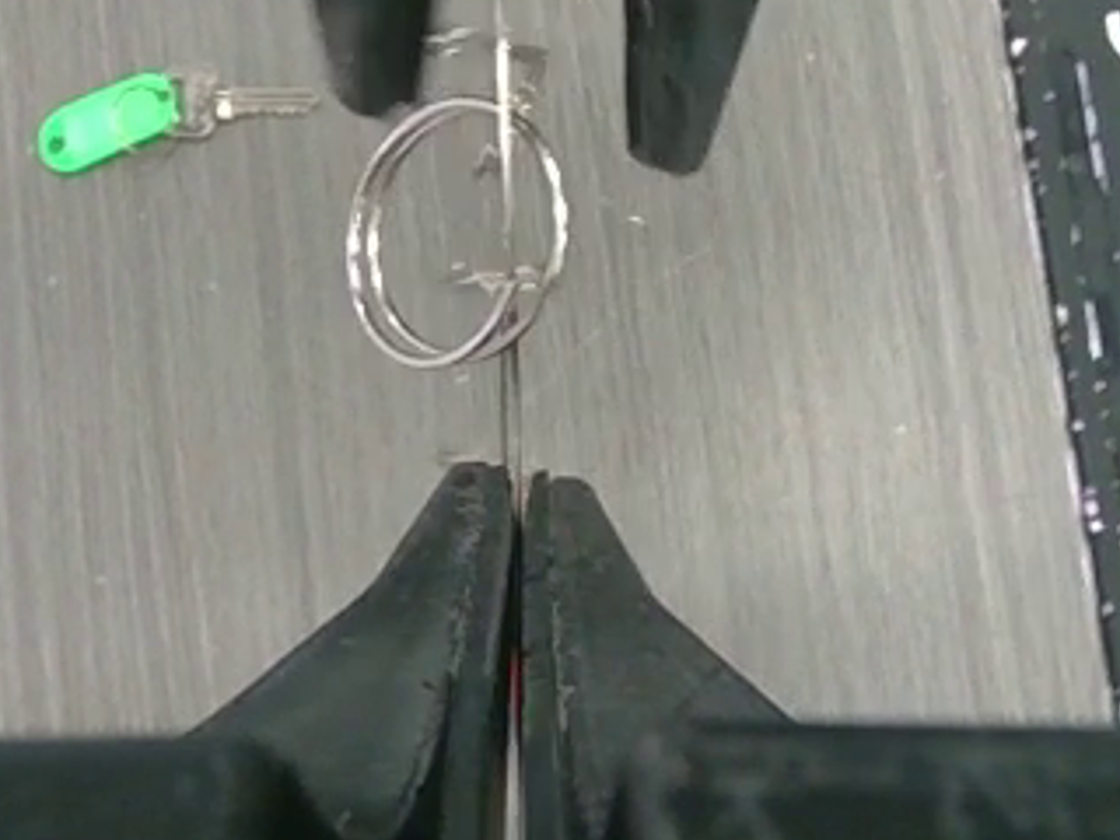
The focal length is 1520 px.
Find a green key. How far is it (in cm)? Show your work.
Position in the image: (127, 117)
Opposite edges: (37, 153), (175, 94)
Apparent size = sqrt((175 - 37)**2 + (153 - 94)**2) = 150 px
Real size ~ 5.0 cm
Depth = focal length * real size / apparent size = 1520 * 5.0 / 150 = 50.7 cm
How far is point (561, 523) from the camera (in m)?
0.128
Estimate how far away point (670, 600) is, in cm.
44.3
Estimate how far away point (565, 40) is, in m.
0.473
